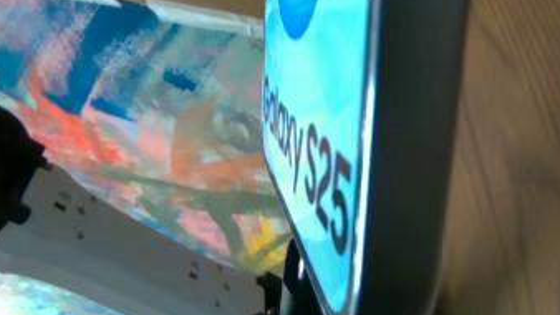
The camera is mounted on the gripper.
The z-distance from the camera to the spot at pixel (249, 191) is 119.8 cm.
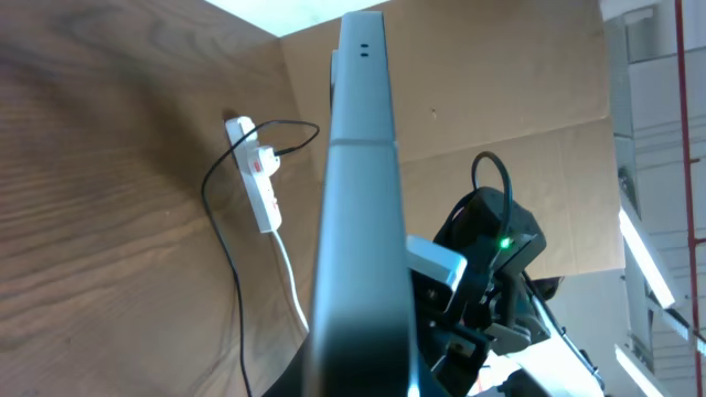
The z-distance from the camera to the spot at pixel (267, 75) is 83.6 cm.
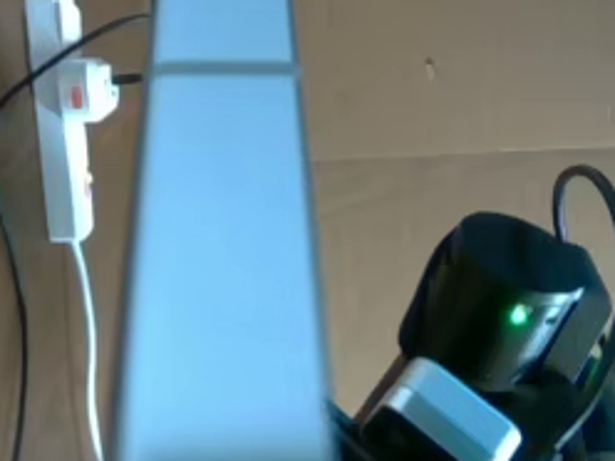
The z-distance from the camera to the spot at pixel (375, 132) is 104.2 cm.
